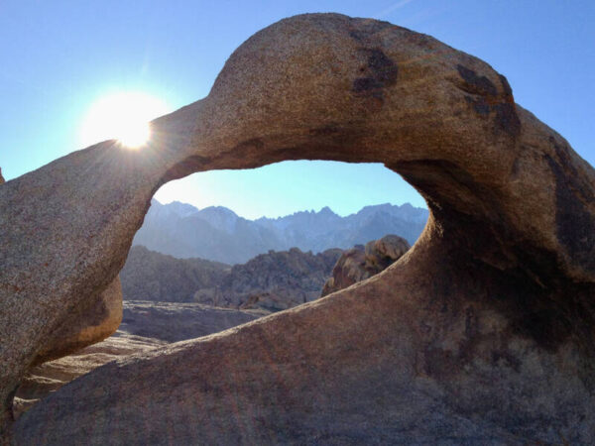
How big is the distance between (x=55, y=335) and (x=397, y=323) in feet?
11.5

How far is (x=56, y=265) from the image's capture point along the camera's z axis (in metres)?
2.67

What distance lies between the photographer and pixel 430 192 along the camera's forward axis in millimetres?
4613

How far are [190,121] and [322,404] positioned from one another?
2.87 m

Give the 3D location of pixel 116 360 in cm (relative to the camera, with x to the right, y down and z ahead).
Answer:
(-196, 149, 409)

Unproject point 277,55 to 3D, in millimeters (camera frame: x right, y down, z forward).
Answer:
(-172, -1422, 3203)

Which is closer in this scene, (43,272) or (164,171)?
(43,272)

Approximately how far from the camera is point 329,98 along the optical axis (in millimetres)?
3246

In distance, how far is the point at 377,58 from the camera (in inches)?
130

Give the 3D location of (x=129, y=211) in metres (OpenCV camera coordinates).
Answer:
(-1.33, -0.09, 2.99)

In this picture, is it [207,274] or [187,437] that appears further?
[207,274]

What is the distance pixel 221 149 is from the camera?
132 inches

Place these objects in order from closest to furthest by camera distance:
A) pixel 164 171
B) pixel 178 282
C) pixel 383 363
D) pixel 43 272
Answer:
pixel 43 272, pixel 164 171, pixel 383 363, pixel 178 282

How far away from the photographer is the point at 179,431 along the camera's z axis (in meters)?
3.08

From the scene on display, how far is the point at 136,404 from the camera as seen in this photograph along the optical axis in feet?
11.0

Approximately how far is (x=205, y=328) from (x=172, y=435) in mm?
10781

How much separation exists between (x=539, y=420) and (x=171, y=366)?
11.7ft

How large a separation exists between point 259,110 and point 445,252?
3.14 metres

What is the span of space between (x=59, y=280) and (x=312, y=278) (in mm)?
34203

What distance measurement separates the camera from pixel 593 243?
146 inches

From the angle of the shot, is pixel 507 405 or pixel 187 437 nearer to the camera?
pixel 187 437

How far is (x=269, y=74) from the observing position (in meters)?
3.20

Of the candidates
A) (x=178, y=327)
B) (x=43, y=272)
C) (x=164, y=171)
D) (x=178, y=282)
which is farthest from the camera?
(x=178, y=282)
